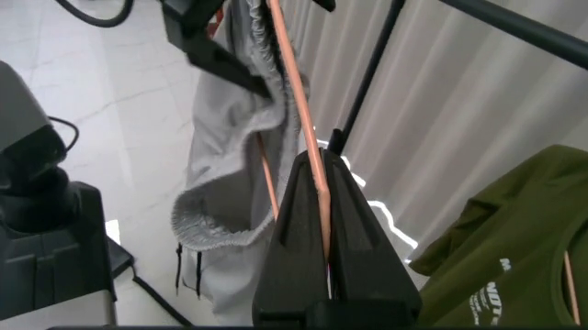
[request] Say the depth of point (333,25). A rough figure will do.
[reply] 1.6 metres
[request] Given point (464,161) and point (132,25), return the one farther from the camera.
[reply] Point (132,25)
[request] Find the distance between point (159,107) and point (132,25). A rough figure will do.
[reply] 1.4 metres
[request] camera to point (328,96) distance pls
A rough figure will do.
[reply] 1.8 metres
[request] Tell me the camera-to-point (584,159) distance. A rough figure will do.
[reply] 0.4 metres
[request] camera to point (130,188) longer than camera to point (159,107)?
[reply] No
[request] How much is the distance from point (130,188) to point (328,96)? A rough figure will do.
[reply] 1.2 metres
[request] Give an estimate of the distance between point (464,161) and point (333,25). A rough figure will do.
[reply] 1.0 metres
